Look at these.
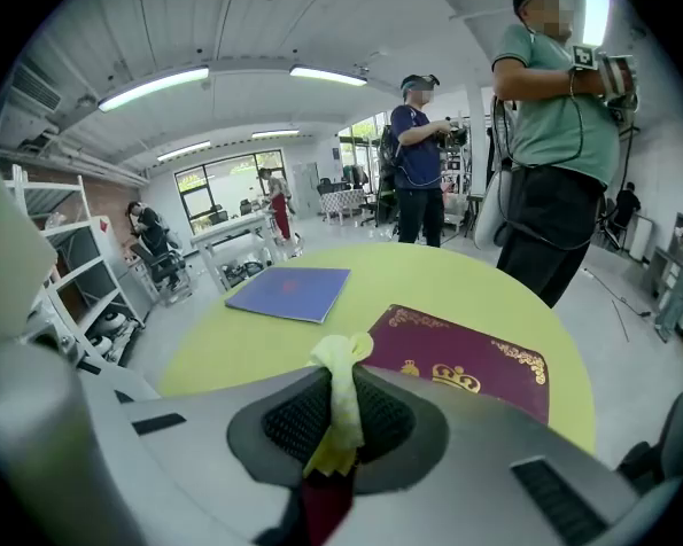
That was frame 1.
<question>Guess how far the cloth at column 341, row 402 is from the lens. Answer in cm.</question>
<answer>The cloth at column 341, row 402 is at a depth of 8.8cm.</answer>
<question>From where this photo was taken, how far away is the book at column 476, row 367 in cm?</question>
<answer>The range from the camera to the book at column 476, row 367 is 10.0cm.</answer>
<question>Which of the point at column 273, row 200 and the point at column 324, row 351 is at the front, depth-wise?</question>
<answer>In the comparison between the point at column 273, row 200 and the point at column 324, row 351, the closer to the camera is the point at column 324, row 351.</answer>
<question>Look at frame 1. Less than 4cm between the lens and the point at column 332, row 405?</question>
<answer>no</answer>
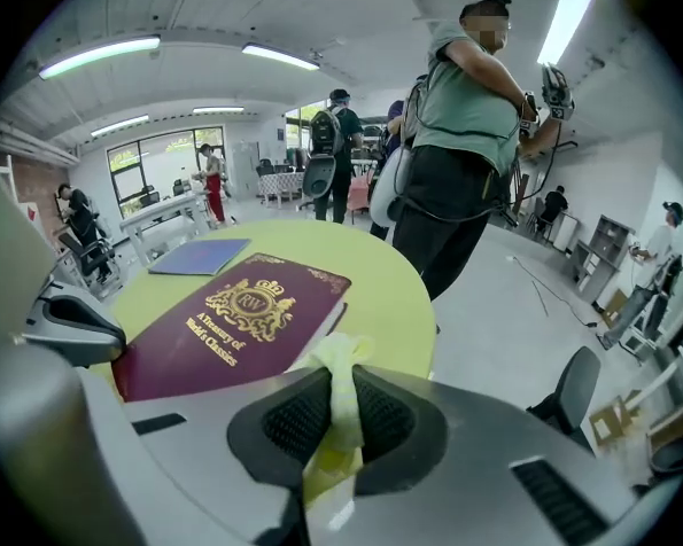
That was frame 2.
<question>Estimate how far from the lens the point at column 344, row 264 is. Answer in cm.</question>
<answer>The estimated depth of the point at column 344, row 264 from the camera is 30.8cm.</answer>
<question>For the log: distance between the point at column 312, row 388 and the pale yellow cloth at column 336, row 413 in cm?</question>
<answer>Measured in 3D, the distance from the point at column 312, row 388 to the pale yellow cloth at column 336, row 413 is 3.3cm.</answer>
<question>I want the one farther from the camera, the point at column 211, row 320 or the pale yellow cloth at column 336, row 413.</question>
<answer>Of the point at column 211, row 320 and the pale yellow cloth at column 336, row 413, the camera is farther from the point at column 211, row 320.</answer>
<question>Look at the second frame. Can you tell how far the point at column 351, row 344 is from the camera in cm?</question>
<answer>The range from the camera to the point at column 351, row 344 is 10.4cm.</answer>
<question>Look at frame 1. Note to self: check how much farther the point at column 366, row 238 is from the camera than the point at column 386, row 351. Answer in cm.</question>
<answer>The distance from the camera to the point at column 366, row 238 minus the distance to the point at column 386, row 351 comes out to 294.5cm.</answer>
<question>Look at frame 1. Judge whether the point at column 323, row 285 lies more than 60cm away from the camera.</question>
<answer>no</answer>
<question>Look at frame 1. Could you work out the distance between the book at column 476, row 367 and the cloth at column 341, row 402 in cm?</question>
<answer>The distance of the book at column 476, row 367 from the cloth at column 341, row 402 is about 10.3cm.</answer>
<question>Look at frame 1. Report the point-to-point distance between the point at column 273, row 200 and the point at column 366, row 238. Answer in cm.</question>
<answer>A string stretched from the point at column 273, row 200 to the point at column 366, row 238 would measure 196.0cm.</answer>
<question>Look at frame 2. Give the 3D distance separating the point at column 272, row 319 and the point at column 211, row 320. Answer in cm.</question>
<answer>The estimated distance from the point at column 211, row 320 to the point at column 272, row 319 is 6.0cm.</answer>
